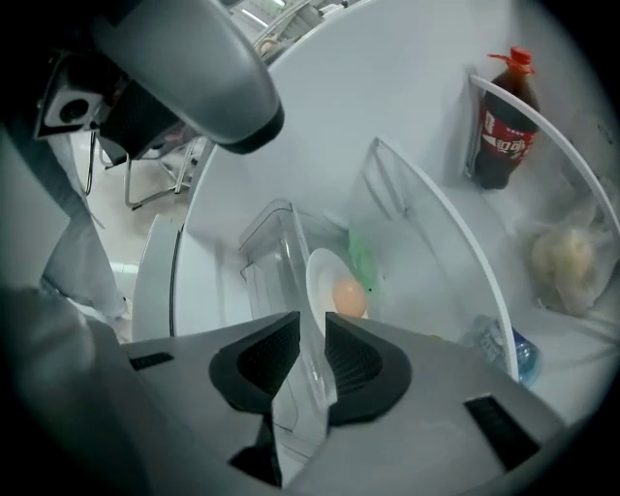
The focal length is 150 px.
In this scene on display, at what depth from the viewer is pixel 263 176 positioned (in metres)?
0.183

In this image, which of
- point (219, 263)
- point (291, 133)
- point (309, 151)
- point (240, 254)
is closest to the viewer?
point (291, 133)

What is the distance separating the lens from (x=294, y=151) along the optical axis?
165mm

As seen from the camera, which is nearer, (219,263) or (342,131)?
(342,131)

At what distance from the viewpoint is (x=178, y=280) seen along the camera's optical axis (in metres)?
0.171

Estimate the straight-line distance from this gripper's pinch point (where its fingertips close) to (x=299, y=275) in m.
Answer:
0.075

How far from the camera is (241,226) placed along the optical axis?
0.250 meters

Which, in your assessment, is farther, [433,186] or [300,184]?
[300,184]

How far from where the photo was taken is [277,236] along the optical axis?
0.678ft

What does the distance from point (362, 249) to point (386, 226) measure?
0.484 ft

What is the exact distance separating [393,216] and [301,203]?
270 millimetres

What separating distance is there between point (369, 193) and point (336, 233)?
0.423ft

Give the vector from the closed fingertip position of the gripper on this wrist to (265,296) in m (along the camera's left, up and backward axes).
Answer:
(0.056, -0.023, -0.087)

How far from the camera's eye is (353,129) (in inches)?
6.03

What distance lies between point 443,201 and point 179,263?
1.131 feet

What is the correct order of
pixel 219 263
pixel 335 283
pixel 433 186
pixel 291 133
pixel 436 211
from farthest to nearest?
1. pixel 436 211
2. pixel 219 263
3. pixel 335 283
4. pixel 291 133
5. pixel 433 186

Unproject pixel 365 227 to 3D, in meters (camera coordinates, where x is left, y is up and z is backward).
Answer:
(-0.152, 0.044, -0.388)

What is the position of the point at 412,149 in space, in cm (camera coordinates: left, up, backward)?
(-17.2, 15.8, -19.3)

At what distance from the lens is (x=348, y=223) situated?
342mm

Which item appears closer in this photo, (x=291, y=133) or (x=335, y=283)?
(x=291, y=133)

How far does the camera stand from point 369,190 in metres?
0.260

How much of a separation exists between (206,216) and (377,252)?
42.2 centimetres

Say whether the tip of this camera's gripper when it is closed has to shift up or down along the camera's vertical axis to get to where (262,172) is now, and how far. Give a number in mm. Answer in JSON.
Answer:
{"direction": "up", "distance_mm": 146}

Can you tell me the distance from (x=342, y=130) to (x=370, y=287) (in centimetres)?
28.7

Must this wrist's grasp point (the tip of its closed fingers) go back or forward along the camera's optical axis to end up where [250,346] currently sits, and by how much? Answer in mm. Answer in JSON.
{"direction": "back", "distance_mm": 53}

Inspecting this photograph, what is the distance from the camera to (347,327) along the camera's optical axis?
0.269 ft

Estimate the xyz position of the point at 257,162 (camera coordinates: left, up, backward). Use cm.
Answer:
(6.6, 10.0, -16.3)
